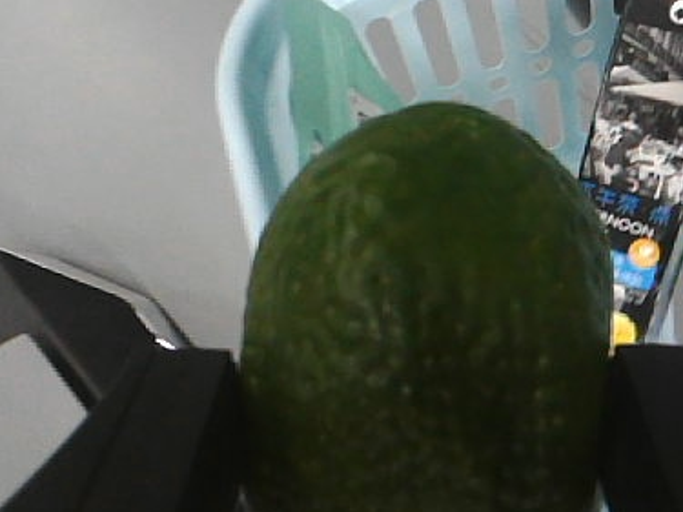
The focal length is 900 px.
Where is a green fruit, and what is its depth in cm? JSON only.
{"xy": [428, 310], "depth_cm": 10.2}
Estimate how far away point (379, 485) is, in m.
0.105
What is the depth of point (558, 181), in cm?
11.7
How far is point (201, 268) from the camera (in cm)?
98.5
